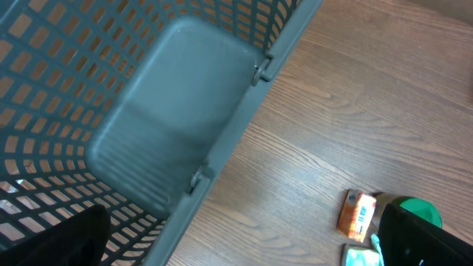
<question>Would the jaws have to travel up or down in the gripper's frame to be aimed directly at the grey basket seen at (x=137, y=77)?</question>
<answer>down</answer>
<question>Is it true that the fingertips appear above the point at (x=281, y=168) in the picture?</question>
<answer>no</answer>
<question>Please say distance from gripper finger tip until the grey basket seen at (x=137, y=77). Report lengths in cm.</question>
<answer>~44.0 centimetres</answer>
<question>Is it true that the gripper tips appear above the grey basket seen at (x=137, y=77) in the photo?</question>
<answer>no</answer>
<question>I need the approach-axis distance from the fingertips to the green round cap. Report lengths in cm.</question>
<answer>~19.7 centimetres</answer>
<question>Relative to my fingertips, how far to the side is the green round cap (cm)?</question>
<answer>26.3 centimetres right</answer>
